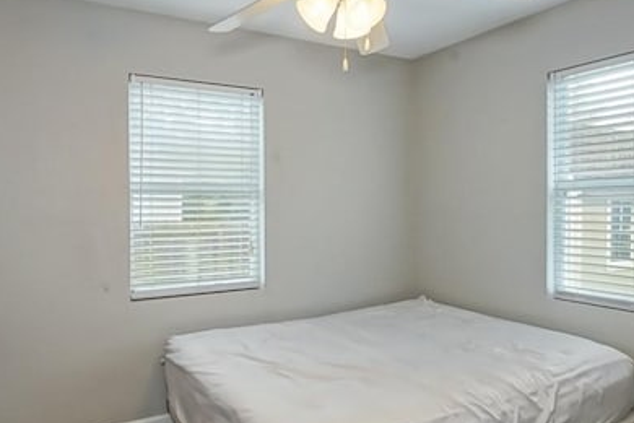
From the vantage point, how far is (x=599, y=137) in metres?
3.01

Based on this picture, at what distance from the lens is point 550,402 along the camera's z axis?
2.26 meters

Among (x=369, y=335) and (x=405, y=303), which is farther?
(x=405, y=303)

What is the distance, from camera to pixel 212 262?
10.8ft

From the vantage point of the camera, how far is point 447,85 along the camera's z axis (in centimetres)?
392

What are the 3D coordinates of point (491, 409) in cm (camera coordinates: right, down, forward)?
(69, 78, 207)

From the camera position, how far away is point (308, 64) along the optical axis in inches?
144

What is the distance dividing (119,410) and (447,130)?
2.99 metres

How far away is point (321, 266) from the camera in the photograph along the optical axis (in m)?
3.72

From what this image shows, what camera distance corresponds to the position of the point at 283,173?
11.6 ft

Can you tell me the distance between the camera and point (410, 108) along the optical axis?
13.8ft

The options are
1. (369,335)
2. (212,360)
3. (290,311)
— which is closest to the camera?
(212,360)

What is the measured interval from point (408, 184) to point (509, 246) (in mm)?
1018

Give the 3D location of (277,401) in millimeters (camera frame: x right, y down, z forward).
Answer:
(-162, 752, 2000)

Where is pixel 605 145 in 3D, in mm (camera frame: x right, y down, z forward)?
(1622, -374, 2972)

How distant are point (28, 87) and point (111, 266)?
43.3 inches

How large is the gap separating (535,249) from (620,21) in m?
1.38

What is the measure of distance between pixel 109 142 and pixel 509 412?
8.09 feet

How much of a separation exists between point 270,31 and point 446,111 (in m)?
1.48

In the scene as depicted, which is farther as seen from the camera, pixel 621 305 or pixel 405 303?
pixel 405 303

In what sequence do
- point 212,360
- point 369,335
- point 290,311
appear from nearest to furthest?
point 212,360, point 369,335, point 290,311

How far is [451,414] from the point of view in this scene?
1.97m

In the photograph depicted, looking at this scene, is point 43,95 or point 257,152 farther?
point 257,152
